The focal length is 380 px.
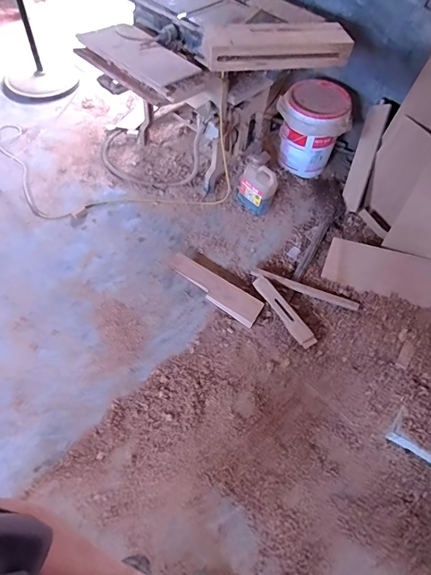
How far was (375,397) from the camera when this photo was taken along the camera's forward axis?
145.3 cm

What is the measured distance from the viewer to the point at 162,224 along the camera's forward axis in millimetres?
1832

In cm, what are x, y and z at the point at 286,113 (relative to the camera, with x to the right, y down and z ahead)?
(34.2, -83.9, 184.4)

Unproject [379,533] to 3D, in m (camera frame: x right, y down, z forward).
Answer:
(0.544, 0.813, 1.265)

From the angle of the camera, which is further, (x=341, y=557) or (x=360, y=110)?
(x=360, y=110)

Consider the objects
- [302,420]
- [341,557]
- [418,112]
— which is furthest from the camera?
[418,112]

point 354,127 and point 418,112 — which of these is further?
point 354,127

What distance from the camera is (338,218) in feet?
6.349

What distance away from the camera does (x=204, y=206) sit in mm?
1893

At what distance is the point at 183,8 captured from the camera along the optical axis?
5.159 ft

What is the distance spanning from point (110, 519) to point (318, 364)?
934mm

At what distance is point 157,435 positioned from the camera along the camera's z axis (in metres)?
1.380

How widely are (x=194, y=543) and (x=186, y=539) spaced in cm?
2.6

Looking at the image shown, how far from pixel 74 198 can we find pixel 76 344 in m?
0.798

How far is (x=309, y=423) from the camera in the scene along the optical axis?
57.17 inches

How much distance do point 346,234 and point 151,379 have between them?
117.4 cm

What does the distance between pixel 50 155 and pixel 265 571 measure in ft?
6.801

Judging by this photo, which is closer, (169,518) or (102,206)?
(169,518)

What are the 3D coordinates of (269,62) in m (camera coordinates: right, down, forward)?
(0.184, -0.773, 1.311)

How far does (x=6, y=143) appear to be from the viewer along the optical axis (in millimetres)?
2152

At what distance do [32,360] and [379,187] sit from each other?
5.528 ft

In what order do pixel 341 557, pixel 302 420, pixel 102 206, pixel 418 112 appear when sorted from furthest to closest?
pixel 102 206 → pixel 418 112 → pixel 302 420 → pixel 341 557

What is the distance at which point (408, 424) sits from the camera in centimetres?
135.2
